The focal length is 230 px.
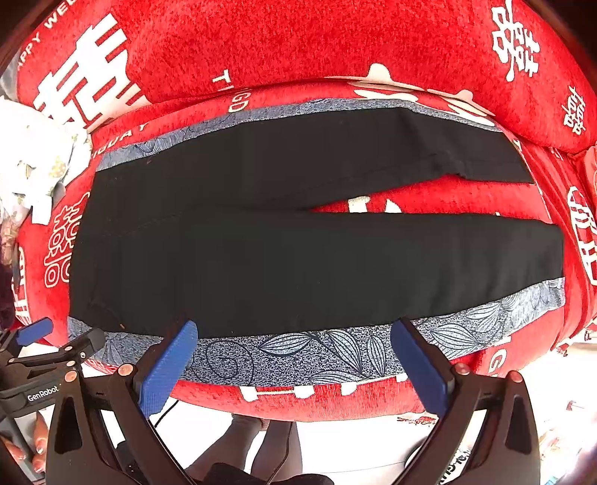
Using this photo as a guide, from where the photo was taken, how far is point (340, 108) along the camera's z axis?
10.61 inches

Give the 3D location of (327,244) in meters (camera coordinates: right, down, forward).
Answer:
(0.030, -0.008, 0.208)

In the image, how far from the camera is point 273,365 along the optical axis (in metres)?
0.199

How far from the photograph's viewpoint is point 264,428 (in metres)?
0.536

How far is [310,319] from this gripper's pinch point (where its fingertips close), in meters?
0.078

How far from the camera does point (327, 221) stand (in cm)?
21.1

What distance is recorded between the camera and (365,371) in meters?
0.189

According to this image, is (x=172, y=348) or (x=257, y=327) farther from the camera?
(x=257, y=327)

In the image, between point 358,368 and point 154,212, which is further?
point 154,212

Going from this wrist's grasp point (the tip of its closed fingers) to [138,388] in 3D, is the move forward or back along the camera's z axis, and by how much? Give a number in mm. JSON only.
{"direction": "back", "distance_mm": 73}

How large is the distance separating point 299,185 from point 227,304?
0.142 m

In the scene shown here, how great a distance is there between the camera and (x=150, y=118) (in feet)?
1.070

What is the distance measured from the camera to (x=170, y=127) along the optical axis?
0.312 metres

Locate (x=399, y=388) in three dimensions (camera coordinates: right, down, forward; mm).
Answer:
(112, 143, 195)

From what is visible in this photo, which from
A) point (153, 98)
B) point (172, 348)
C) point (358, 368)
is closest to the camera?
point (172, 348)

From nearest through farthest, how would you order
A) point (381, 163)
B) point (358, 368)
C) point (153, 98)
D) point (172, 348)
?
point (172, 348) < point (358, 368) < point (381, 163) < point (153, 98)

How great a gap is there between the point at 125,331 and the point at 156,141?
0.291 metres

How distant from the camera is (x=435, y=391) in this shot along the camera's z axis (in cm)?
6.1

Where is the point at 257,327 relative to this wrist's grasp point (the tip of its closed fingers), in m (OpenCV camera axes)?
(-0.035, 0.032, 0.075)

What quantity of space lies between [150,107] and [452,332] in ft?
1.967

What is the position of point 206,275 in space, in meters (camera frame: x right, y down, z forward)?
(-0.088, 0.022, 0.216)

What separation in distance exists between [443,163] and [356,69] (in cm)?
20.2

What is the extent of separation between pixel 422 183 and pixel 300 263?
173 millimetres

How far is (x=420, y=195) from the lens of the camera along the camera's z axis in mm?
229

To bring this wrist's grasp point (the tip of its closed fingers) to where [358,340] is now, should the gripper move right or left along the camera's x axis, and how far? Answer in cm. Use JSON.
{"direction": "right", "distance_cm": 5.7}

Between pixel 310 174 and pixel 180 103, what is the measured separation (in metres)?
0.315

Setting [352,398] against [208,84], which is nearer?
[352,398]
